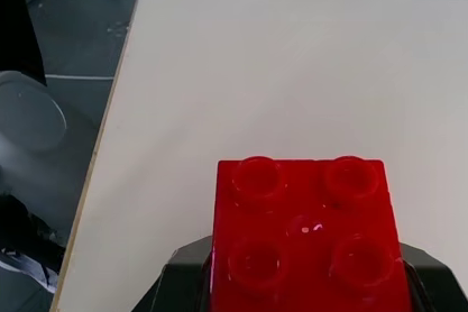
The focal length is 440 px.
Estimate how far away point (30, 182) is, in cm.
31.0
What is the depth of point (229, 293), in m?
0.07
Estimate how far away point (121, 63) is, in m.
0.18
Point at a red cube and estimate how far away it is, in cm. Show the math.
Pixel: (311, 297)
Edges: (212, 267), (403, 267)
Span in pixels = 403 − 212 = 191 px
Real span ≈ 3.2 cm
Distance = focal length × real span / span in pixels = 440 × 3.2 / 191 = 7.4 cm
